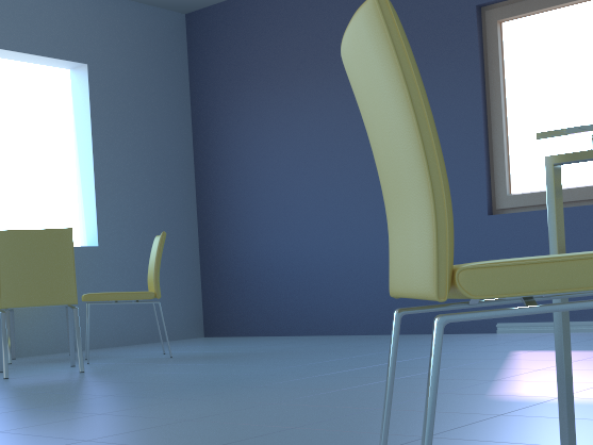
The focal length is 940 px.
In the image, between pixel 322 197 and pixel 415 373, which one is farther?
pixel 322 197

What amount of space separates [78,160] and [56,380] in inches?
112

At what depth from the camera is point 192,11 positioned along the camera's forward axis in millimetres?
7350

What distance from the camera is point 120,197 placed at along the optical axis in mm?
6745

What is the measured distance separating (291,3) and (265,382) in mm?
3855

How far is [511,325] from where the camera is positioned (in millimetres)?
5594

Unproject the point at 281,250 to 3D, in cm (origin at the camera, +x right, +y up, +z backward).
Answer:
(-11, -20, -676)

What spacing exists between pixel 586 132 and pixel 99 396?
2.29m

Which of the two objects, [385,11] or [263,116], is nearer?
[385,11]

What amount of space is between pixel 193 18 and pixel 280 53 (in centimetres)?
95

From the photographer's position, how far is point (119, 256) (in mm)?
6684

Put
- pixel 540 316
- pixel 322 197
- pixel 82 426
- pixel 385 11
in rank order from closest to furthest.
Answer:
pixel 385 11, pixel 82 426, pixel 540 316, pixel 322 197

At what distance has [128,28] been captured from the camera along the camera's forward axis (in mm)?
6954

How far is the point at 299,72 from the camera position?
21.9ft

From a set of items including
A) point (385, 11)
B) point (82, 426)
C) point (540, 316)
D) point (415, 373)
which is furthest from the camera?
point (540, 316)

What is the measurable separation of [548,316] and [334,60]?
89.4 inches

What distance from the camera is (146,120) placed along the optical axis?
7003 millimetres

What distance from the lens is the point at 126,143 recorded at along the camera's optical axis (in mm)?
6833

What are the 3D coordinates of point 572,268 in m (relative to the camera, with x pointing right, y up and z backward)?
(0.32, -0.05, -1.11)

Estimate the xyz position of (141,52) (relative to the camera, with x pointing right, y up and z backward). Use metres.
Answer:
(-1.14, 1.24, -7.03)

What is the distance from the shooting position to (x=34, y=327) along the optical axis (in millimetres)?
6077

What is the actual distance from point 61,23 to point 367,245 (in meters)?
2.56
